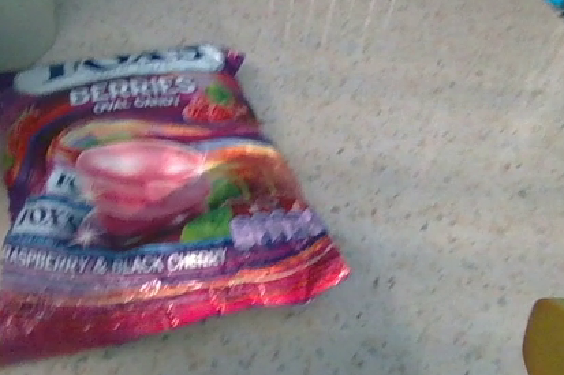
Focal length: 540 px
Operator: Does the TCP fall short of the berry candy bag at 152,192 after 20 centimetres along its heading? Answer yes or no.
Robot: no
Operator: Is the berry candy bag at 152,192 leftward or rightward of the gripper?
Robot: left
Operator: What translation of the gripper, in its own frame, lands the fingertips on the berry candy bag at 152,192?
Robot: left: 3.9 centimetres, then down: 3.7 centimetres, then forward: 10.1 centimetres
